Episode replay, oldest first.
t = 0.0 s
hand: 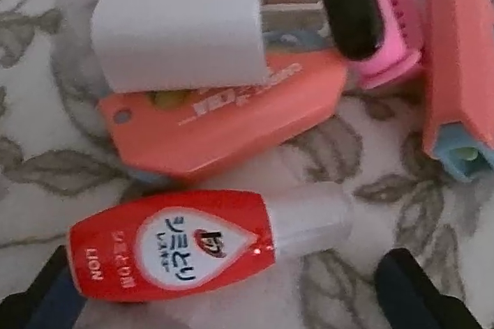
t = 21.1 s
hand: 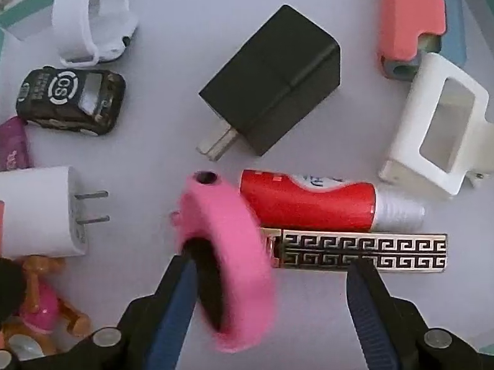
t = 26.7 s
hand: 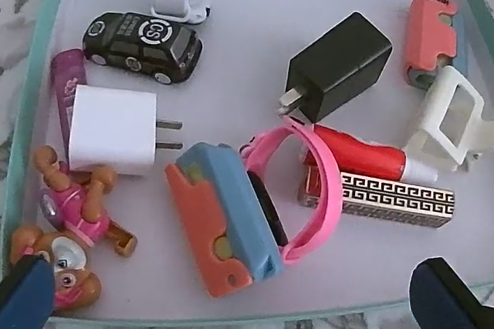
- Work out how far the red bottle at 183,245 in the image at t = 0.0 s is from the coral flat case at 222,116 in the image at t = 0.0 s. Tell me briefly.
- Close to 3.6 cm.
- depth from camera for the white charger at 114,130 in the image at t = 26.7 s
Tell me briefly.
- Estimated at 20.0 cm.
